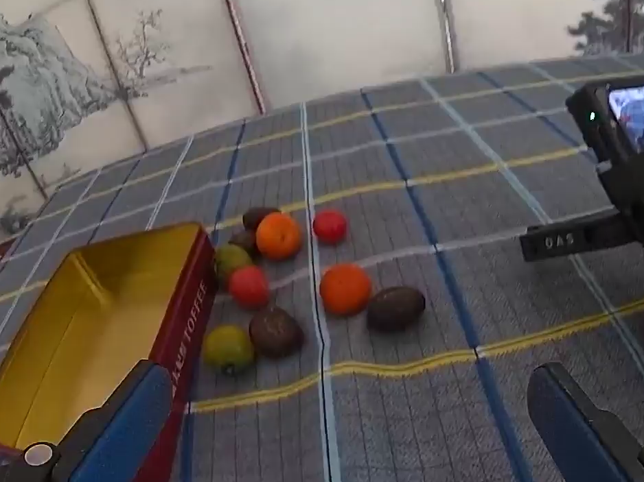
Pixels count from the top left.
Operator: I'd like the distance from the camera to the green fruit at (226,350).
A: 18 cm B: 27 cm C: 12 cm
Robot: B: 27 cm
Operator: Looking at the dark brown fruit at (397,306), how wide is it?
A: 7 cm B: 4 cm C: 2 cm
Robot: B: 4 cm
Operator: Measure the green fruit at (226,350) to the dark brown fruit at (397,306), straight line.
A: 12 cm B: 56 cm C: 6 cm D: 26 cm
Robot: A: 12 cm
